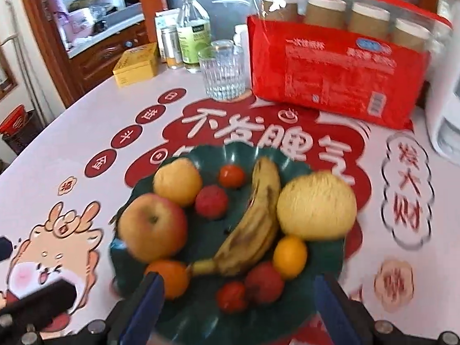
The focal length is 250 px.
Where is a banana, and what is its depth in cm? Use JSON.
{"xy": [255, 226], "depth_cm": 22.5}
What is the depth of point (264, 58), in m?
0.34
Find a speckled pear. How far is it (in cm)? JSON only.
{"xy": [316, 204], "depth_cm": 20.2}
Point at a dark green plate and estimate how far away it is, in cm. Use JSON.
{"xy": [197, 331], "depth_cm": 19.8}
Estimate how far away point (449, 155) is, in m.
0.31
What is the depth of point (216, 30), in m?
0.49
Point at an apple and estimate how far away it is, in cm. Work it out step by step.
Location: (152, 227)
Edge pixels: (135, 199), (172, 255)
Apparent size = √((172 − 135)² + (255 − 199)²) = 67 px
Real size ≈ 6.2 cm
Depth = focal length × real size ÷ apparent size = 250 × 6.2 ÷ 67 = 23.1 cm
